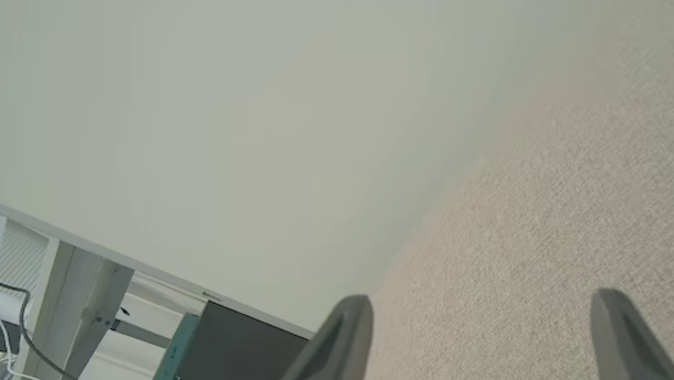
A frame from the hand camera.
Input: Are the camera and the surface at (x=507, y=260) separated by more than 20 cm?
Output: Yes.
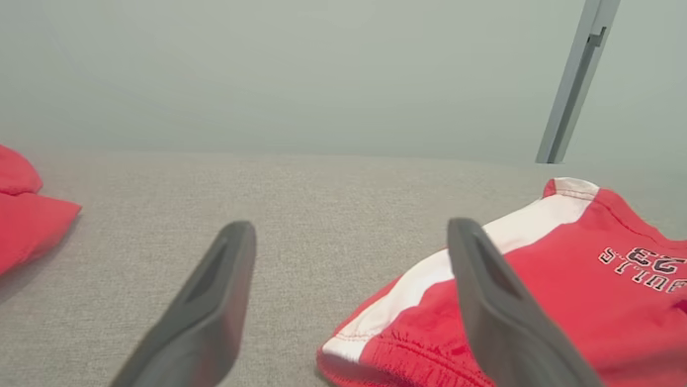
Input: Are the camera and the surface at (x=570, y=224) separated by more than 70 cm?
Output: No.
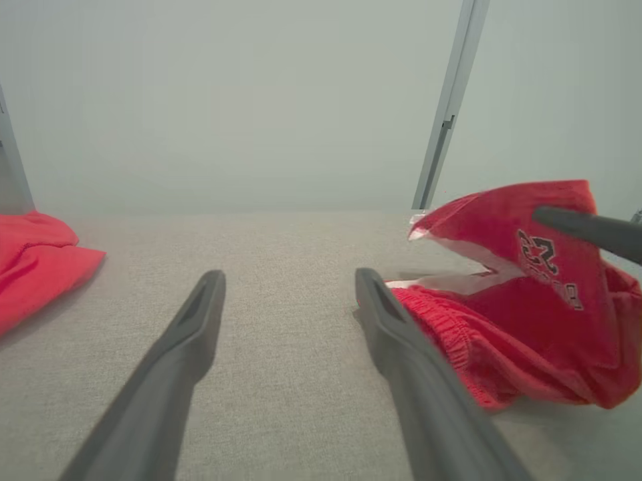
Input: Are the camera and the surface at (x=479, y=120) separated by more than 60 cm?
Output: Yes.
